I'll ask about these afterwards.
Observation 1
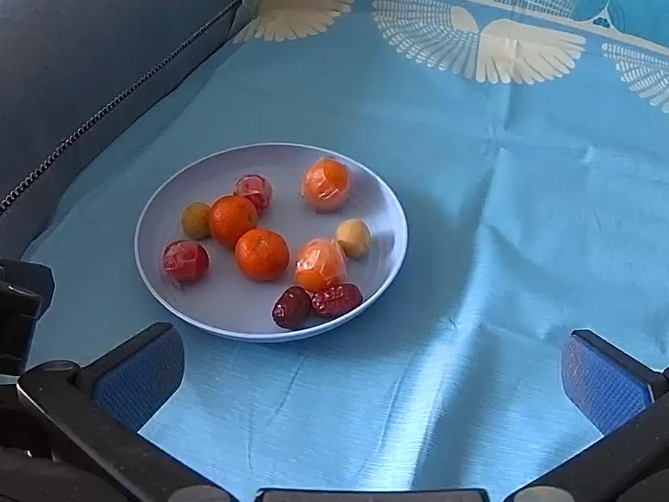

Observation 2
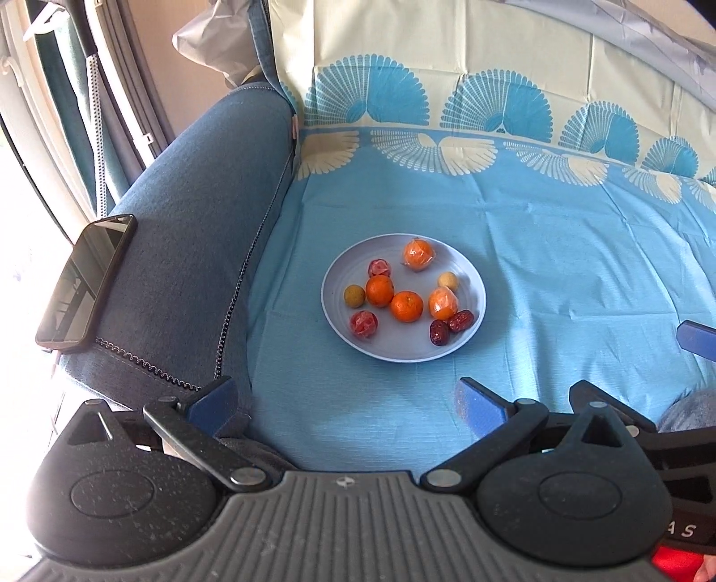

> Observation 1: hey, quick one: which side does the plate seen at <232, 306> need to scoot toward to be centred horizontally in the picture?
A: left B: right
B: right
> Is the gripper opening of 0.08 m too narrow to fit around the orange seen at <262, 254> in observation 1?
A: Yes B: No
B: No
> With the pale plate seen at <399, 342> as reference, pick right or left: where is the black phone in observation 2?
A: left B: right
A: left
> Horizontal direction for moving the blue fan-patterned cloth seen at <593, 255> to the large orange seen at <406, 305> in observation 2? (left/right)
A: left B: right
A: left
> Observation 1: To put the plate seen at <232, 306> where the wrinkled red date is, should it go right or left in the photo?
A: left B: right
B: right
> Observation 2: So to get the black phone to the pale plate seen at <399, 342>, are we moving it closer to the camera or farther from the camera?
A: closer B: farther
B: farther
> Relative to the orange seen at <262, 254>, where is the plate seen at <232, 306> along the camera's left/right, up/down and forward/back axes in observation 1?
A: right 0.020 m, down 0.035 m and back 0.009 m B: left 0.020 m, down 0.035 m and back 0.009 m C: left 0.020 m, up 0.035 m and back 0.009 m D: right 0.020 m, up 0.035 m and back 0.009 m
B: left 0.020 m, down 0.035 m and back 0.009 m
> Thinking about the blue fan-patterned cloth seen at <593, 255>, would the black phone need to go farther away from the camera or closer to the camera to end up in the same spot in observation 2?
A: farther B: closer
A: farther
